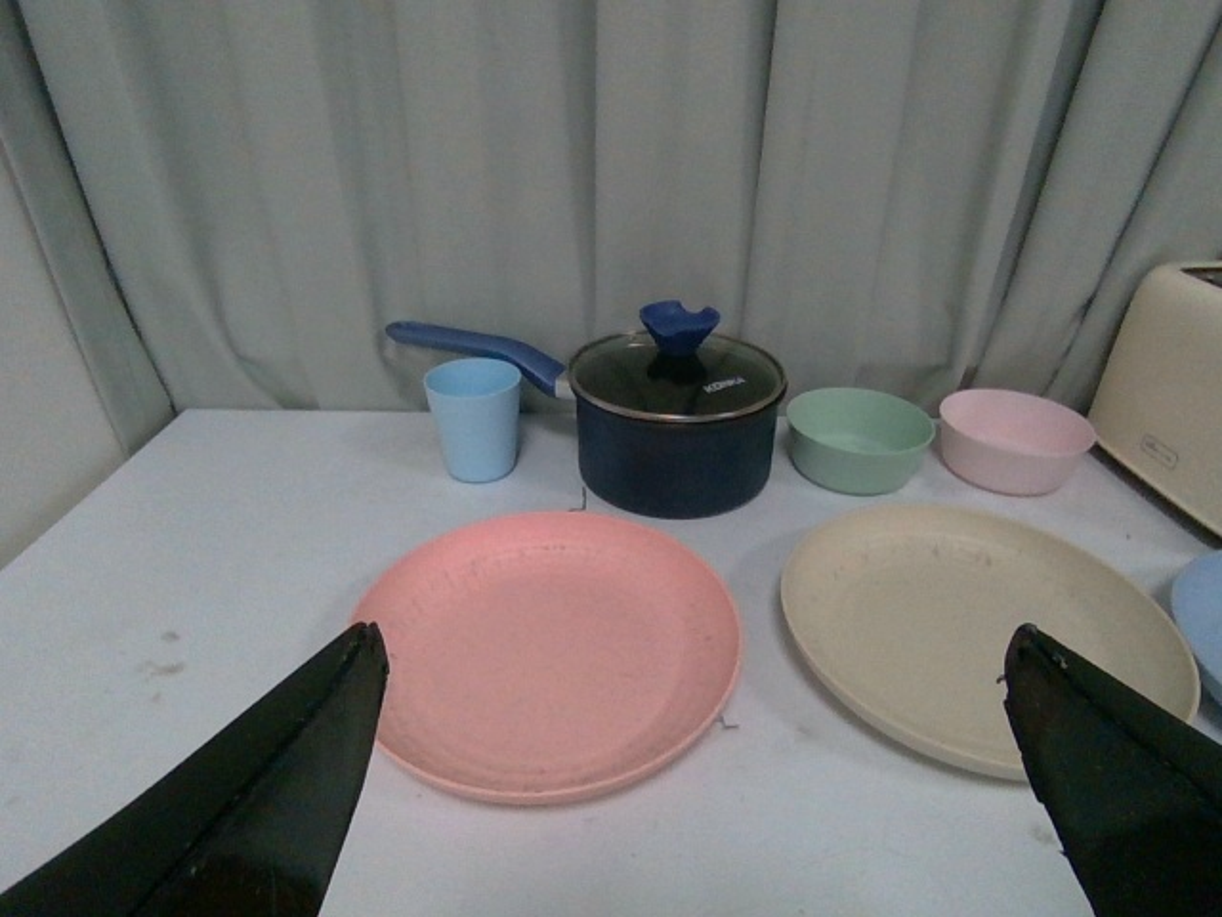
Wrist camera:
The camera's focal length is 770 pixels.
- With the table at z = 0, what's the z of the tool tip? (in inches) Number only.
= 10.2
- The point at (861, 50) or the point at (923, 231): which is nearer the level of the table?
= point at (923, 231)
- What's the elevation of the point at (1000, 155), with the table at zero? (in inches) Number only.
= 9.5
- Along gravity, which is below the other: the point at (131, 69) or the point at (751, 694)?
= point at (751, 694)
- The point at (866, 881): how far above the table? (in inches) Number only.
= 0.0
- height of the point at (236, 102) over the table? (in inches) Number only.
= 10.9
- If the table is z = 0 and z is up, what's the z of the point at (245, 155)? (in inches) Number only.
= 9.5
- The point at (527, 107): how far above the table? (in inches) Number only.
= 10.7
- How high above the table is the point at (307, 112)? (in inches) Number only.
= 10.7
